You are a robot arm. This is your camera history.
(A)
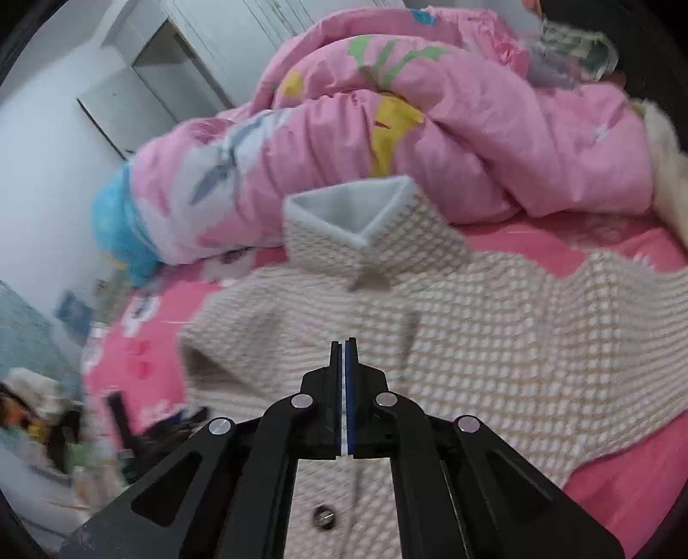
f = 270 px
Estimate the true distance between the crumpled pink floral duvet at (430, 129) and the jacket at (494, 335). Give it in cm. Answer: Roughly 22.8 centimetres
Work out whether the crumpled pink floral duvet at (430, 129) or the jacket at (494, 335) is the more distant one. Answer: The crumpled pink floral duvet
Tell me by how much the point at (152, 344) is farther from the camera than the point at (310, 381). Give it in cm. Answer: Roughly 39.7 centimetres
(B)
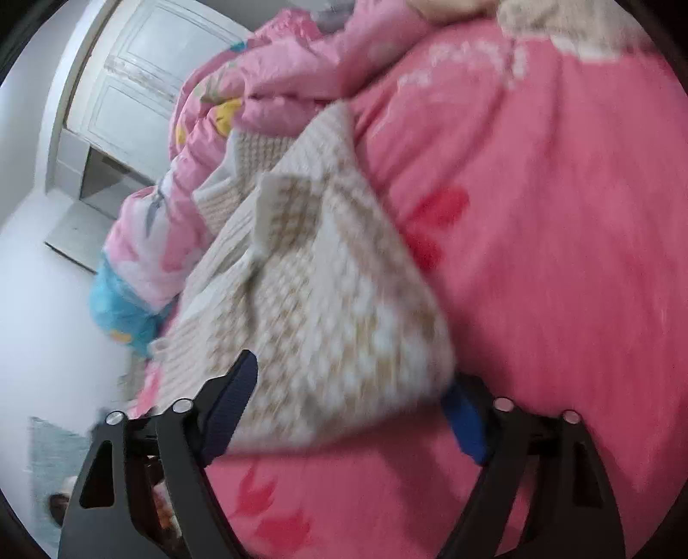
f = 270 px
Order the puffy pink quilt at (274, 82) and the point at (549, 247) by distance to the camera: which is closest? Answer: The point at (549, 247)
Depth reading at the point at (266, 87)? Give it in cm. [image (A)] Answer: Roughly 42.5 centimetres
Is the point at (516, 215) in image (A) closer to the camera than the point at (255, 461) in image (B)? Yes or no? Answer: No
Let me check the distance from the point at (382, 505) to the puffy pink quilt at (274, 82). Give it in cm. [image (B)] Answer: Roughly 50.7 centimetres
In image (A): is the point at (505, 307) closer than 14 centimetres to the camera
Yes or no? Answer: No
